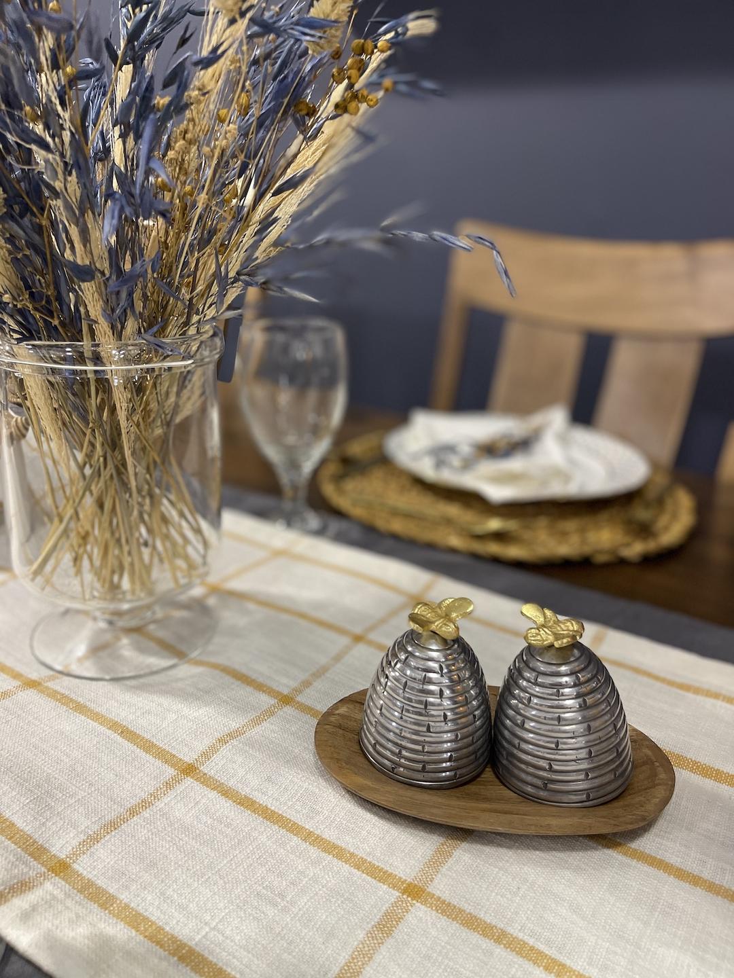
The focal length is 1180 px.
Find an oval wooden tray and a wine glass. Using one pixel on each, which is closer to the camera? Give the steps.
Oval wooden tray: pixel (487, 788), depth ≈ 65.2 cm
Wine glass: pixel (295, 402), depth ≈ 92.8 cm
Depths: 65.2 < 92.8
Closer to the camera: oval wooden tray
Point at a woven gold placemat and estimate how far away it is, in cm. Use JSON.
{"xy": [506, 522], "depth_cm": 96.6}
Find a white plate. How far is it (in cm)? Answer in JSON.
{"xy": [517, 477], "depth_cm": 103.3}
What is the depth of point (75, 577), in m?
0.740
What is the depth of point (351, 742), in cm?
67.7
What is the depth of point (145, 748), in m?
0.690
